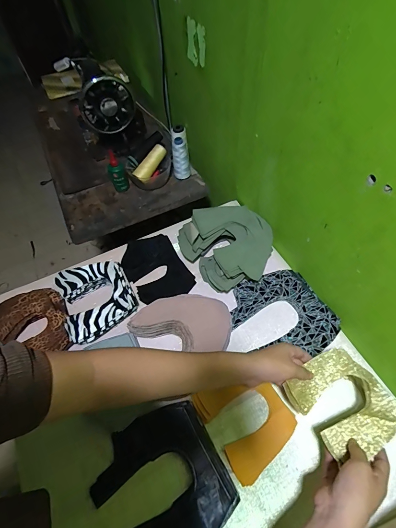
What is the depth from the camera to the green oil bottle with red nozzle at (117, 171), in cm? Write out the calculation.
Edges: (108, 150), (125, 191)
True size parallel to the image plane ≈ 12.0 cm
Size in pixels = √((125 − 108)² + (191 − 150)²) = 44 px
Focal length ≈ 280 px
Distance from the camera = focal length × true size ÷ size in pixels = 280 × 12.0 ÷ 44 = 76.4 cm
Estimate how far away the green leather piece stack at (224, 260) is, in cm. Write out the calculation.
Edges: (178, 241), (273, 241)
True size parallel to the image plane ≈ 21.1 cm
Size in pixels = 273 − 178 = 95 px
Distance from the camera = focal length × true size ÷ size in pixels = 280 × 21.1 ÷ 95 = 62.2 cm
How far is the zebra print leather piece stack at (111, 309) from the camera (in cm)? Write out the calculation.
Edges: (73, 268), (91, 343)
True size parallel to the image plane ≈ 15.9 cm
Size in pixels = √((91 − 73)² + (343 − 268)²) = 77 px
Distance from the camera = focal length × true size ÷ size in pixels = 280 × 15.9 ÷ 77 = 57.8 cm
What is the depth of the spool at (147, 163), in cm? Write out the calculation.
Edges: (164, 147), (138, 179)
True size parallel to the image plane ≈ 11.1 cm
Size in pixels = √((164 − 138)² + (179 − 147)²) = 41 px
Distance from the camera = focal length × true size ÷ size in pixels = 280 × 11.1 ÷ 41 = 75.8 cm
